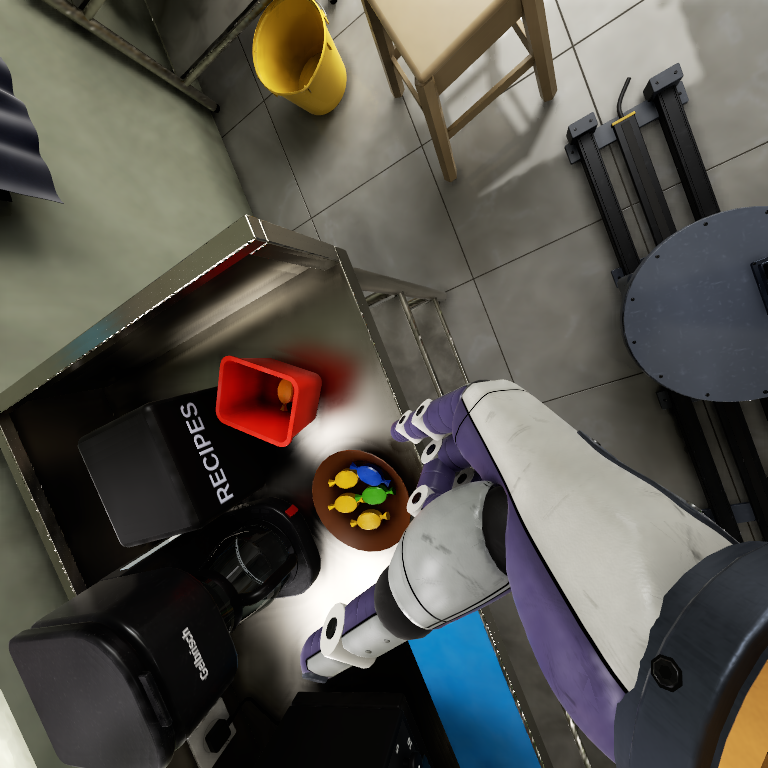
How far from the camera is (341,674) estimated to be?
26.90 inches

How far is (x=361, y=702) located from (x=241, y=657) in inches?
12.11

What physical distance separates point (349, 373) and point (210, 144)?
147.3cm

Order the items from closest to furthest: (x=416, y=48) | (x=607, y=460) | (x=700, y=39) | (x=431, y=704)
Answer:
(x=607, y=460), (x=431, y=704), (x=416, y=48), (x=700, y=39)

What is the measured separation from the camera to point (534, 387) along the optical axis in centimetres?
128.6

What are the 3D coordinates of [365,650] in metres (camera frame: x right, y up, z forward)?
(-0.006, -0.089, 0.121)

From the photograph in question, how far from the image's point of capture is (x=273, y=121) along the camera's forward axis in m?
1.455

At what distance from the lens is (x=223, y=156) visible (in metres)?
1.520

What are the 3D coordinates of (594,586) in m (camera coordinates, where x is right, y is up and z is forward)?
(0.037, -0.036, 0.063)

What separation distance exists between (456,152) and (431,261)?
363 mm

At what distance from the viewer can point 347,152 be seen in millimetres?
1372

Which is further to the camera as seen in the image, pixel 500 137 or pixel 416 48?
pixel 500 137

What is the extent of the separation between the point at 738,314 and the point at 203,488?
1.195m

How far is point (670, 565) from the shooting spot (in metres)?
0.061

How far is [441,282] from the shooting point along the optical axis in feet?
4.380

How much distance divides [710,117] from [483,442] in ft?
4.775

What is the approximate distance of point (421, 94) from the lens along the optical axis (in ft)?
2.812

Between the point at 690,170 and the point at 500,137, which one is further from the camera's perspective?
the point at 500,137

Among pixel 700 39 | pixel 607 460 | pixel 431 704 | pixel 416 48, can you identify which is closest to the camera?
pixel 607 460

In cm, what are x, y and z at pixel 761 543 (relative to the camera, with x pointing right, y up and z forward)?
(6.5, -2.8, 6.2)

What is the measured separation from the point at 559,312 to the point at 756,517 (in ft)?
2.817

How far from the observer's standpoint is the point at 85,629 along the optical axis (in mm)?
387

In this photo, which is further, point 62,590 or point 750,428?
point 750,428
